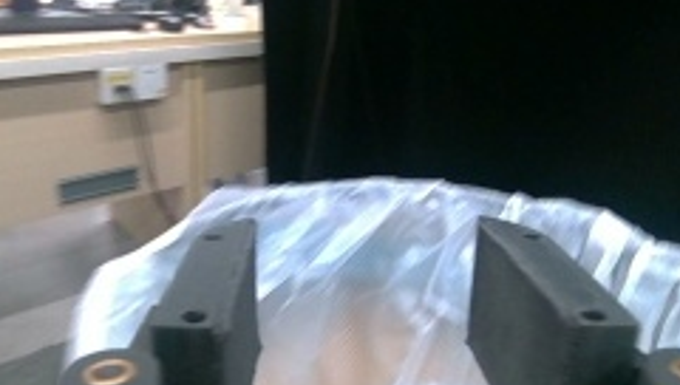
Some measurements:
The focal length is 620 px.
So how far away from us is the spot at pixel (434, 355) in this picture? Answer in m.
0.309 meters
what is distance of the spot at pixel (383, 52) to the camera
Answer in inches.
58.4 inches
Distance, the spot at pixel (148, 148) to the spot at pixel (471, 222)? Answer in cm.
140.2 centimeters
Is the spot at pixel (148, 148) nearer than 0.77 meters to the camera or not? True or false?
false
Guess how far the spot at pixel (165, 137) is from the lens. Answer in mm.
1619 millimeters
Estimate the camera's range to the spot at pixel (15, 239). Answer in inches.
78.9 inches
